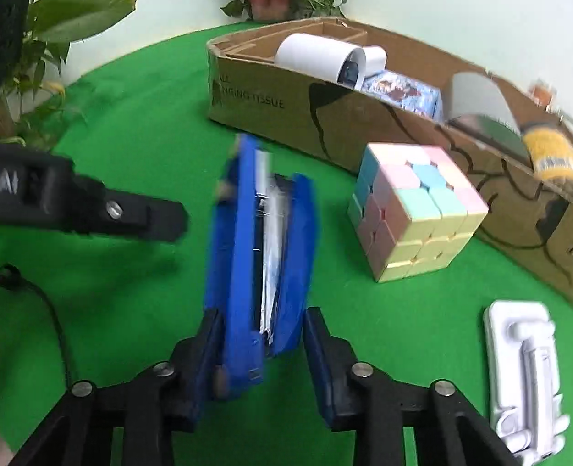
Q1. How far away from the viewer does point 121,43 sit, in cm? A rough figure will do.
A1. The depth is 53 cm.

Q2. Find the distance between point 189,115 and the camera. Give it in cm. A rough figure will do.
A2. I'd say 27 cm.

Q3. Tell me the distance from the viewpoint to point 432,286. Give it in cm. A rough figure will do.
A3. Its depth is about 15 cm.

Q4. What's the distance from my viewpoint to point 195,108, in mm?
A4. Roughly 277 mm.

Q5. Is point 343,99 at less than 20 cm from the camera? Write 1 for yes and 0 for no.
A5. 1

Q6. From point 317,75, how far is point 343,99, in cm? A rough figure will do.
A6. Looks like 4 cm.

